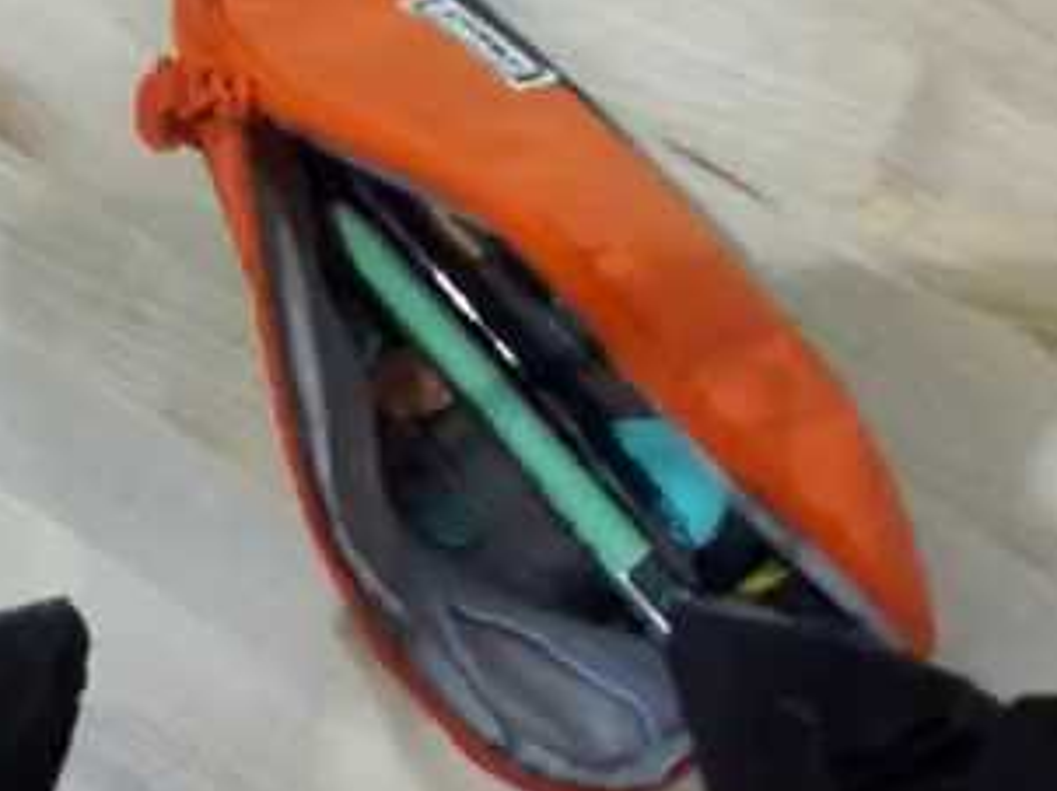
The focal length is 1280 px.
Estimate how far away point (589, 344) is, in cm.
32.2
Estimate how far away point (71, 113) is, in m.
0.374
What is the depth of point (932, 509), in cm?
32.9
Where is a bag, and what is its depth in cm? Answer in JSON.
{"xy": [582, 463], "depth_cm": 31.3}
